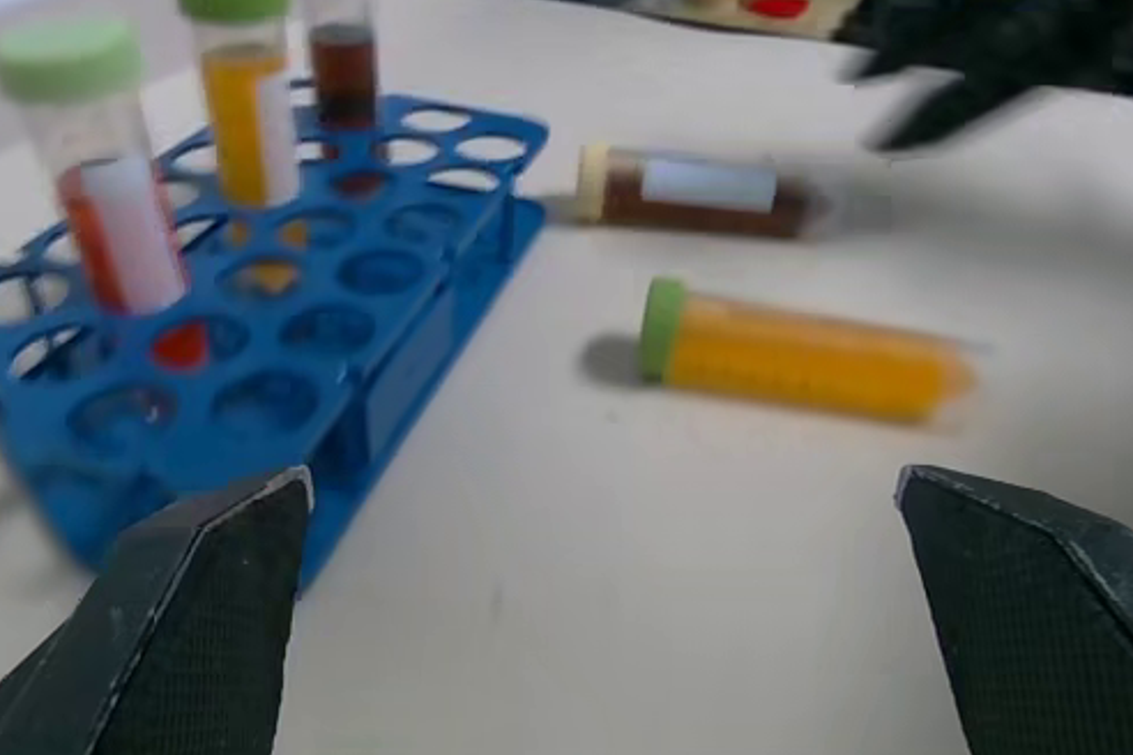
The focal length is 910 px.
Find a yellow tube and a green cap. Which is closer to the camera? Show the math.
Yellow tube: pixel (719, 346), depth ≈ 30.4 cm
Green cap: pixel (49, 60), depth ≈ 21.8 cm
Compare the depths: 21.8 < 30.4
Answer: green cap
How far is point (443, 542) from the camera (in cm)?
25.7
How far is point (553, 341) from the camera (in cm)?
33.6
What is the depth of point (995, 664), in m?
0.080
